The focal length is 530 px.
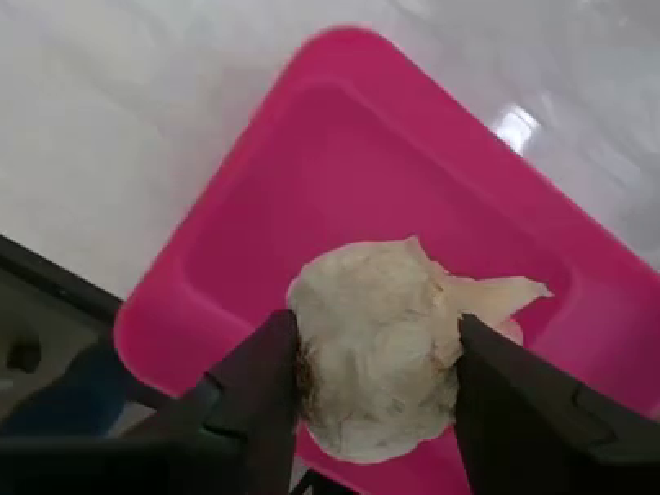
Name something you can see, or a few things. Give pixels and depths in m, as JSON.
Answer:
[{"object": "pale garlic bulb", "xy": [379, 335], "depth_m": 0.093}, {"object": "pink basket", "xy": [360, 139], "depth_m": 0.220}]

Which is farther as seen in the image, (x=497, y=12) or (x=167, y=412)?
(x=497, y=12)

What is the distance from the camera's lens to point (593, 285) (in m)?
0.251

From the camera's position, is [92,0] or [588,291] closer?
[92,0]

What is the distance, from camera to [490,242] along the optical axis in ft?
0.790

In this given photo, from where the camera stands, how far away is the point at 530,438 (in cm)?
7.1

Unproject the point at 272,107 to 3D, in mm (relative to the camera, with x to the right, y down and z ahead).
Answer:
(-23, -56, 212)

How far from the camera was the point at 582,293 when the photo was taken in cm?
25.3

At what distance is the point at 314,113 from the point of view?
21.5cm

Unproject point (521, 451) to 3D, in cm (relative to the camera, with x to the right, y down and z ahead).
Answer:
(2.6, 2.8, 7.3)

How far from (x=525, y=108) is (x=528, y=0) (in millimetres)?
43

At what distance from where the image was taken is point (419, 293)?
98 millimetres

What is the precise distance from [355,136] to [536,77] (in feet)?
0.268

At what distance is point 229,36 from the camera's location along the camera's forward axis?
0.667 ft

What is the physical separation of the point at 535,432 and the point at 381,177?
6.53 inches

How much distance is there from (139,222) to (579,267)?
0.198 m

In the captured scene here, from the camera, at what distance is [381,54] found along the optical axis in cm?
20.8

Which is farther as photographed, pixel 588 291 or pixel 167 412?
pixel 588 291
